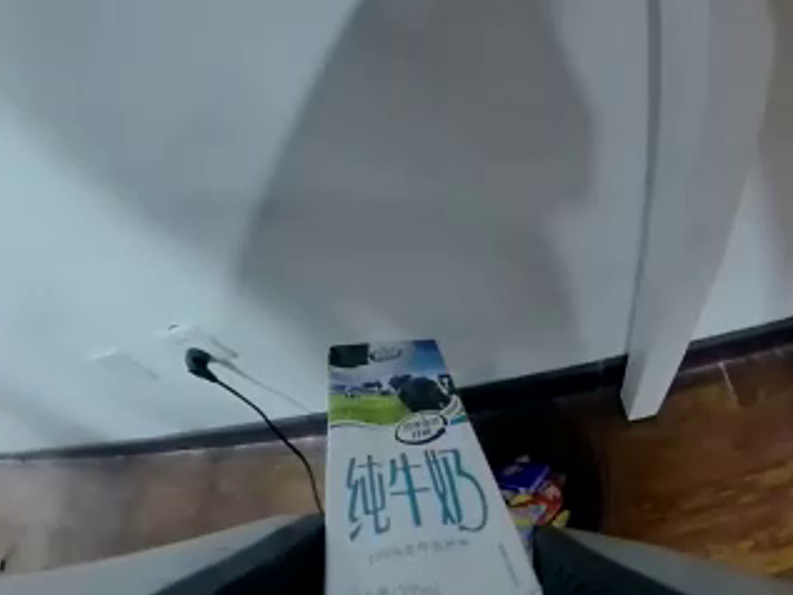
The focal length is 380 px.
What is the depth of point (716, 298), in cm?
45.9
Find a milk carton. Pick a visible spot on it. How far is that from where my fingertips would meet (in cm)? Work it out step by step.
Where the fingertips would meet: at (416, 519), depth ≈ 10.7 cm
Milk carton: at (431, 578), depth ≈ 8.1 cm
Ahead = object depth - fingertip depth = 8.1 - 10.7 = -2.6 cm
Right of the fingertips ≈ 0.5 cm
Down from the fingertips ≈ 0.3 cm
Distance = √(ahead² + right² + down²) = √((-2.6)² + 0.5² + 0.3²) = 2.7 cm
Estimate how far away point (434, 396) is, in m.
0.124
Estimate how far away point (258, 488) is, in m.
0.765
